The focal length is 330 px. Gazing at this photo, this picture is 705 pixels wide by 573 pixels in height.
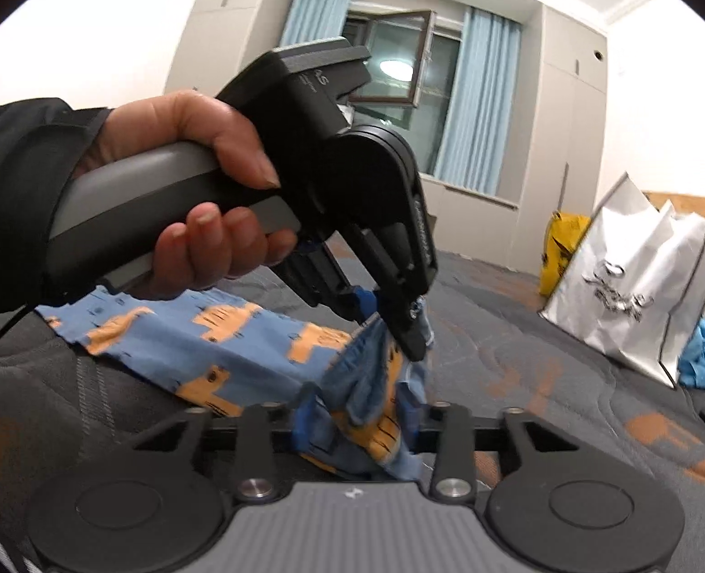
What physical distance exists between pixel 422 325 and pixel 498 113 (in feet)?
8.037

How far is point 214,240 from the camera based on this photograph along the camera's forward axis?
0.119 m

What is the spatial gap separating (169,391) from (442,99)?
2938mm

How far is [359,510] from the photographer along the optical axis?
50 millimetres

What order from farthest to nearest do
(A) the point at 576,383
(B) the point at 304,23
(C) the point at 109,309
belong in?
(B) the point at 304,23
(A) the point at 576,383
(C) the point at 109,309

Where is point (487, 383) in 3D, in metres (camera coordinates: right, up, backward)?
(0.137, -0.097, -0.314)

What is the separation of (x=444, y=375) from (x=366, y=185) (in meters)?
0.235

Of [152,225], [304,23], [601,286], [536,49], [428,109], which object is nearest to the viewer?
[152,225]

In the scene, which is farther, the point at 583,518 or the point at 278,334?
the point at 278,334

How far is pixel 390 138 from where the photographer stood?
0.129 metres

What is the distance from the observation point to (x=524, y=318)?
23.92 inches

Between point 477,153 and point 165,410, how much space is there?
240.0 centimetres

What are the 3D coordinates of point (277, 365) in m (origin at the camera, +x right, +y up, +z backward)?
(-0.057, -0.059, -0.248)

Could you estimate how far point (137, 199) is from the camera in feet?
0.338

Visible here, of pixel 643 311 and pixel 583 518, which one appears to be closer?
pixel 583 518

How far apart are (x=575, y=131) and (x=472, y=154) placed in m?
0.755

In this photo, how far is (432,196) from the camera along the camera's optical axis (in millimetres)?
1814

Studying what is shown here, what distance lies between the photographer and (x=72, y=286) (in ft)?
0.293

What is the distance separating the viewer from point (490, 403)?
276 millimetres

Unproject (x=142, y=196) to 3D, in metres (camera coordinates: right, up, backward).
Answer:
(-0.077, 0.034, -0.104)

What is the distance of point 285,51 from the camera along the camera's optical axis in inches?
4.62

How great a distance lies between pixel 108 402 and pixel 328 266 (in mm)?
172

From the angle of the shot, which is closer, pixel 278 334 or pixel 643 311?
pixel 278 334
